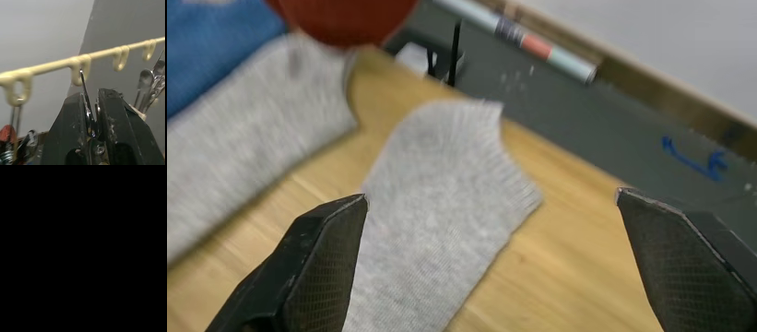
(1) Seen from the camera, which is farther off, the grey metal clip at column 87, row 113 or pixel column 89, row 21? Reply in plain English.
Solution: It would be pixel column 89, row 21.
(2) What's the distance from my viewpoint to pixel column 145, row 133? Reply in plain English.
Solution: Pixel column 145, row 133 sits about 7.0 cm away.
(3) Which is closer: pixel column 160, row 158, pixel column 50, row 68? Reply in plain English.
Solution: Should be pixel column 160, row 158.
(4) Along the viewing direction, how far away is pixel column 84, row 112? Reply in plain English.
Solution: Looks like 8.3 cm.
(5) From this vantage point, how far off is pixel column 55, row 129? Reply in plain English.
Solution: Close to 7.4 cm.
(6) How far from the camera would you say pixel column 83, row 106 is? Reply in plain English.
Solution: It's 8.7 cm away.
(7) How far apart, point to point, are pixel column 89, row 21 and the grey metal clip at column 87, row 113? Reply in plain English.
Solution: Roughly 91.8 cm in a straight line.
